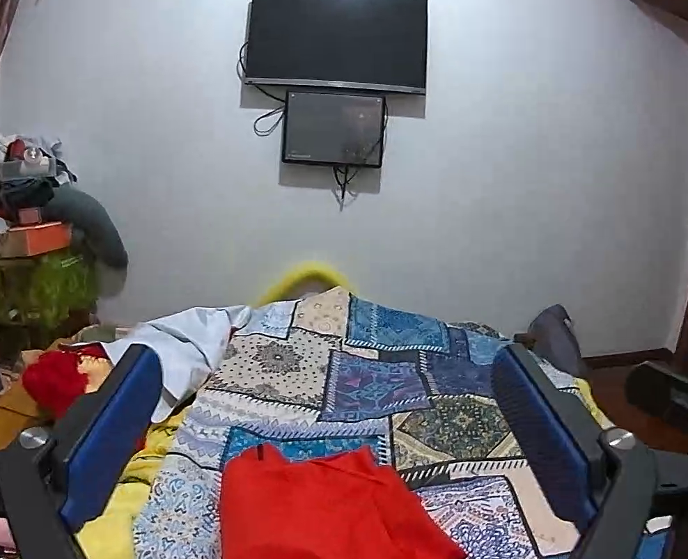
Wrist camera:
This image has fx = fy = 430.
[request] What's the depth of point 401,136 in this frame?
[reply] 171.9 centimeters.
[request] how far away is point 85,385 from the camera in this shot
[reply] 64.3 centimeters.
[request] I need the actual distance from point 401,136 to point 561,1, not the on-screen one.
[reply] 113.2 centimeters.
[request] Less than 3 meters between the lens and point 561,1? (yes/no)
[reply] Yes.
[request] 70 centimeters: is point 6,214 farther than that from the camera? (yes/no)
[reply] Yes.
